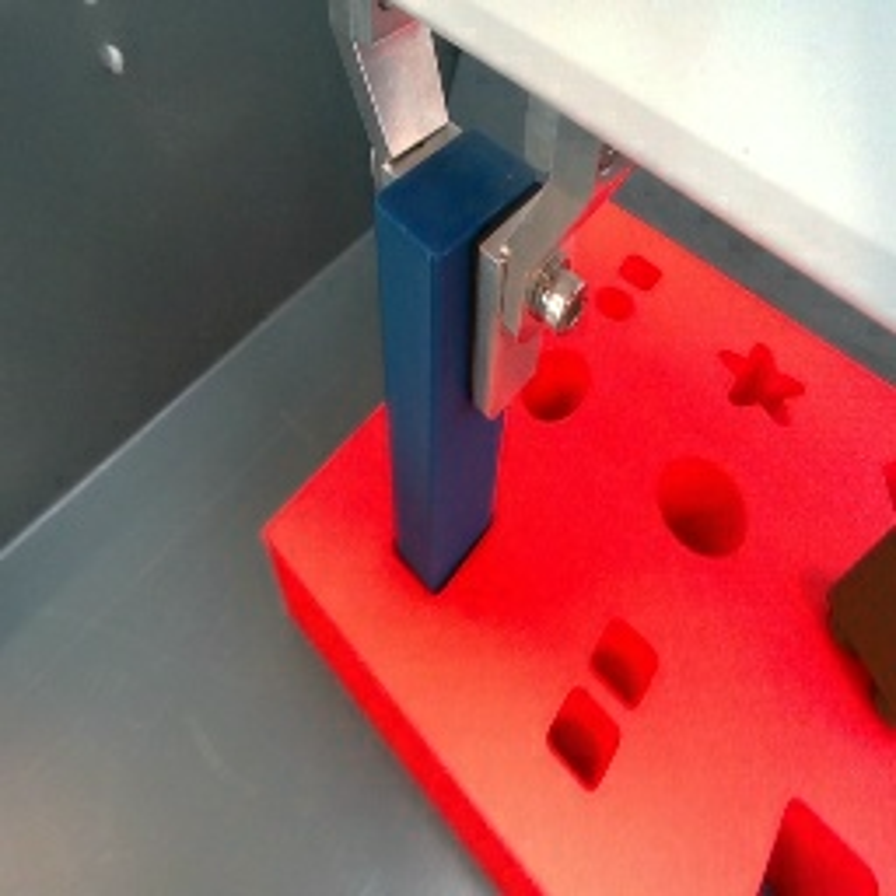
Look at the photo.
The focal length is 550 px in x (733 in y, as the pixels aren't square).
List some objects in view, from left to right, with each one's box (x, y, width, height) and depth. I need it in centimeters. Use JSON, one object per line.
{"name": "red shape sorter board", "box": [266, 206, 630, 690], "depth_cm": 19.6}
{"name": "brown block", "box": [830, 528, 66, 196], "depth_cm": 17.3}

